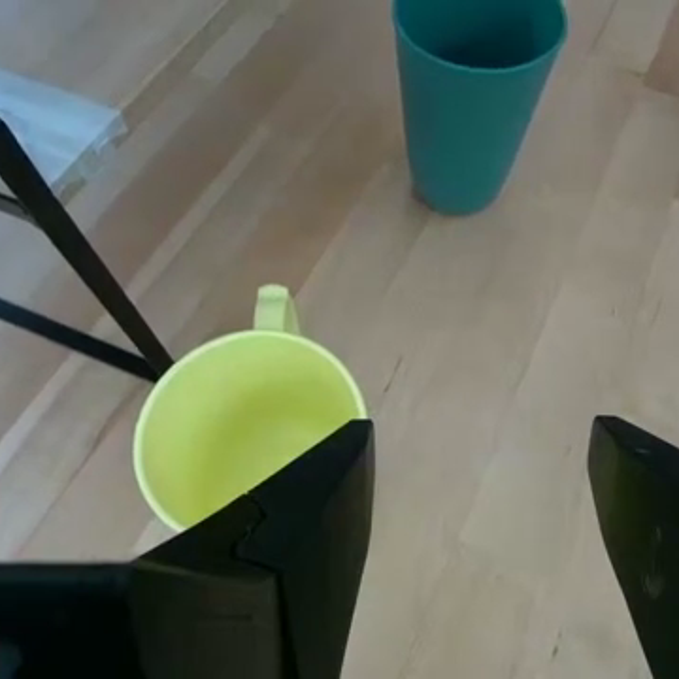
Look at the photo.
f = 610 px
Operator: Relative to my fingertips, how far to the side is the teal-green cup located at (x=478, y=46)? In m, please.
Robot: right: 0.025m
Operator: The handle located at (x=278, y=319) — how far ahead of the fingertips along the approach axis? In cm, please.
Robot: 15.6cm
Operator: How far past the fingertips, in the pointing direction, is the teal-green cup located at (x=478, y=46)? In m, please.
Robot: 0.290m
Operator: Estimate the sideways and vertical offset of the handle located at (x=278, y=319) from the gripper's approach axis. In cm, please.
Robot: left: 7.0cm, down: 2.4cm
